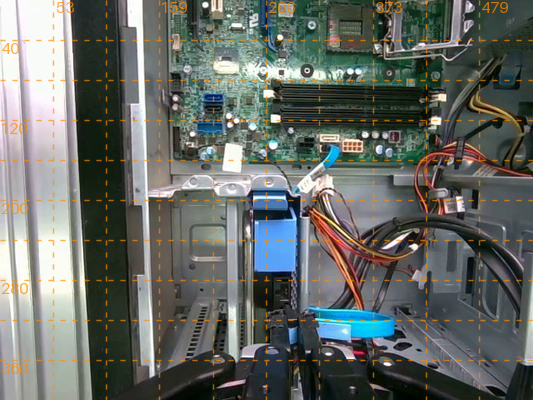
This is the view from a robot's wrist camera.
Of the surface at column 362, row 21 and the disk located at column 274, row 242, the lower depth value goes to the disk located at column 274, row 242.
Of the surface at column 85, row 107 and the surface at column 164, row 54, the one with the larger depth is the surface at column 164, row 54.
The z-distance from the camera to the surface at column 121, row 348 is 0.149m.
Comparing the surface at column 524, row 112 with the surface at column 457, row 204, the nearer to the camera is the surface at column 457, row 204.
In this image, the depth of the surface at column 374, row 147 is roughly 0.308m.
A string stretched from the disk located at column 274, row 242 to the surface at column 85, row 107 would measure 0.104m.
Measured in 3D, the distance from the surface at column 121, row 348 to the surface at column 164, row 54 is 0.234m.
